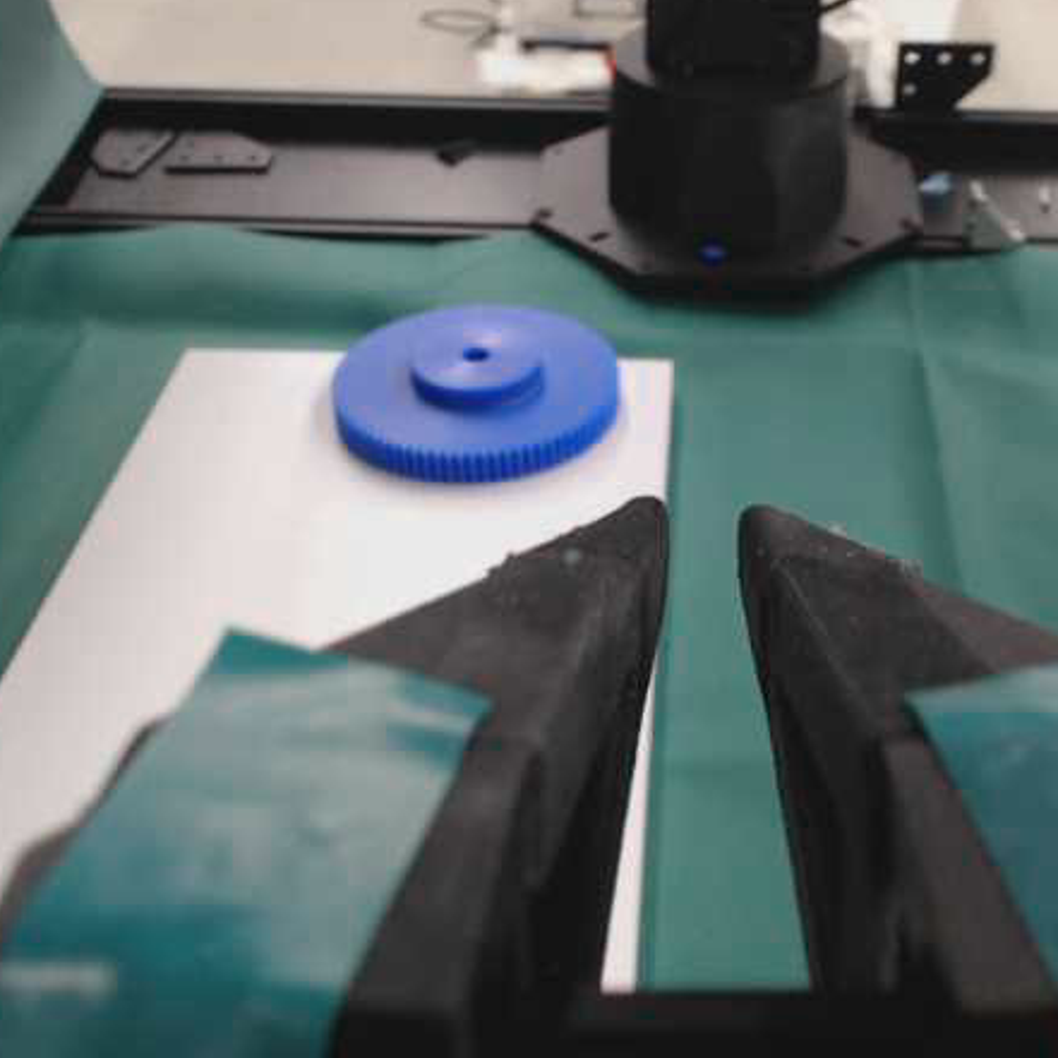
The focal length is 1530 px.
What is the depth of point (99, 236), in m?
0.77
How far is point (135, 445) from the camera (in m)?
0.62
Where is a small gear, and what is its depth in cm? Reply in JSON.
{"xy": [466, 392], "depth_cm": 60.8}
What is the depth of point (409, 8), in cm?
311.1
